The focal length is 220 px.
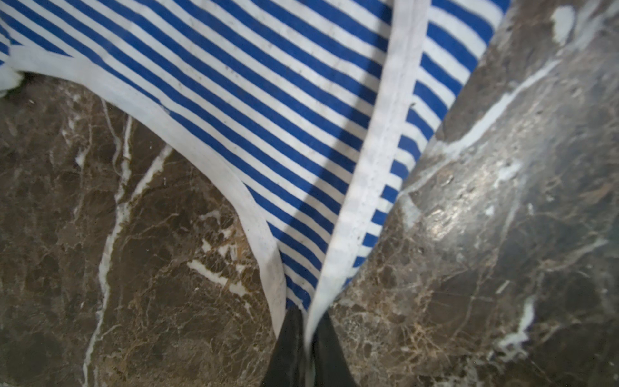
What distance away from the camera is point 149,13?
0.109 meters

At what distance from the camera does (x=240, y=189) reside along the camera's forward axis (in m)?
0.114

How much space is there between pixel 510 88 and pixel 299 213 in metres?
0.101

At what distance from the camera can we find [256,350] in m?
0.128

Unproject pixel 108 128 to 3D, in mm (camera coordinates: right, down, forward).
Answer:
(-115, -35, 125)

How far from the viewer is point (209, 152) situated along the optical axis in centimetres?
11.4

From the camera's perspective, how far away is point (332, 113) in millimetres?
99

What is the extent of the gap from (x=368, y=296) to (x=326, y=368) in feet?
0.179

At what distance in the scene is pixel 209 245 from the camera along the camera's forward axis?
123 millimetres

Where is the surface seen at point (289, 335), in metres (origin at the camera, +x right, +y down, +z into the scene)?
(-0.006, 0.046, 0.074)

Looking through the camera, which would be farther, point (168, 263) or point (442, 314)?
point (168, 263)

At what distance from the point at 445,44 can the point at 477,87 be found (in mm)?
22

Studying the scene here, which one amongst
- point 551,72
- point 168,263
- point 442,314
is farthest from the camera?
point 168,263

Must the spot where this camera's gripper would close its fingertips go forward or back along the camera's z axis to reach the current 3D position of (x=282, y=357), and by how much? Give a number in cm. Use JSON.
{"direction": "back", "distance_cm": 3.0}

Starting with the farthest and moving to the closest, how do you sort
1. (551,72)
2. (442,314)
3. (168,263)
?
(168,263)
(442,314)
(551,72)

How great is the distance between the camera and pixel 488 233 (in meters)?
0.097

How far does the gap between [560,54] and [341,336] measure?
0.490ft

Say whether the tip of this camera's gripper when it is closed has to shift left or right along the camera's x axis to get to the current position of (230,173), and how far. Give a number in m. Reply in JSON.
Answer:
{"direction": "left", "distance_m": 0.040}

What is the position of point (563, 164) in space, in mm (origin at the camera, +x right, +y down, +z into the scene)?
(104, -11, 88)

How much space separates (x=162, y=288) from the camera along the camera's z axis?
0.134 metres

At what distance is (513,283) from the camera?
0.320 ft

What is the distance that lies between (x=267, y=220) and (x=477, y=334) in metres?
0.114

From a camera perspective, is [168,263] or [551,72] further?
[168,263]

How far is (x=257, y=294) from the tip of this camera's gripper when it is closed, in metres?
0.039

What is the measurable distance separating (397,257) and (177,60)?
0.470 feet

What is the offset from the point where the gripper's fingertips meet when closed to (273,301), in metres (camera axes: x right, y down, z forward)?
(-0.019, 0.006, 0.025)

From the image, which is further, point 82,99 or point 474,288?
point 82,99
